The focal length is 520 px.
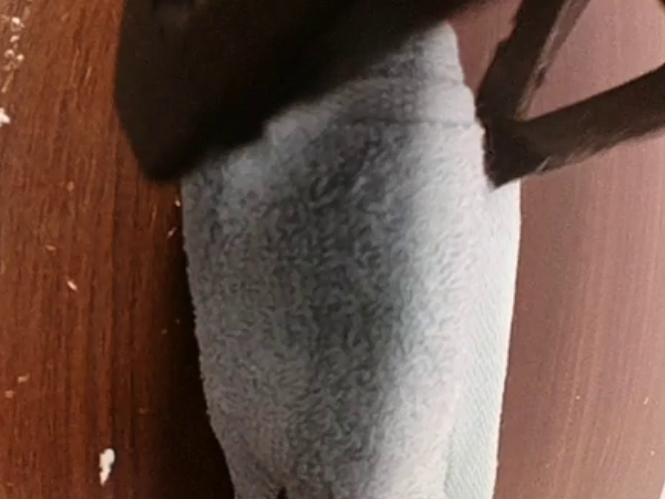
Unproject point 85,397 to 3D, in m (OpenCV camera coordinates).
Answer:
(-0.052, 0.031, 0.098)

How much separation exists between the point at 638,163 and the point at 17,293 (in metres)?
0.297

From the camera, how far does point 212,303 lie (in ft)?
0.288

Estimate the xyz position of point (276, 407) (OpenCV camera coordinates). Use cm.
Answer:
(-0.8, 2.4, 7.6)

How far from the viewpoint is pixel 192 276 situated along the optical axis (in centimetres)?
10.4

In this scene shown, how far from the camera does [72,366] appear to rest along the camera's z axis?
9.6cm

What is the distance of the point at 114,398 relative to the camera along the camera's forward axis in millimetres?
102

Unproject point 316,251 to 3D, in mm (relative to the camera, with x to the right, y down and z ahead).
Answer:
(-2, 0, 72)

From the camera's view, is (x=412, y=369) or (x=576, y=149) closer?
(x=412, y=369)

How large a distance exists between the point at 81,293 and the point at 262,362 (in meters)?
0.044

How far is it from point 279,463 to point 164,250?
0.053 metres

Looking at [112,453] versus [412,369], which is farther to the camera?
[112,453]

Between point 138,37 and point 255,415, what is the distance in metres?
0.076

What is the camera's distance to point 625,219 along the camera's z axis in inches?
9.92

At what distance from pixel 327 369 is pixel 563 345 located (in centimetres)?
18.3

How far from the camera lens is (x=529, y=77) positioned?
0.108m

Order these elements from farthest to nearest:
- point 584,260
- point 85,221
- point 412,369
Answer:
point 584,260 > point 85,221 > point 412,369

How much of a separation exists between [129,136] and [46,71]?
2.2 cm

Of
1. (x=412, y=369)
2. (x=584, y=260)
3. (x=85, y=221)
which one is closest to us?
(x=412, y=369)

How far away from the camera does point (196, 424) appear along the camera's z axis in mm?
115

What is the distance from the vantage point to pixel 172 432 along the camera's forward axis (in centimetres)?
11.1

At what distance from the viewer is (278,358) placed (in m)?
0.076
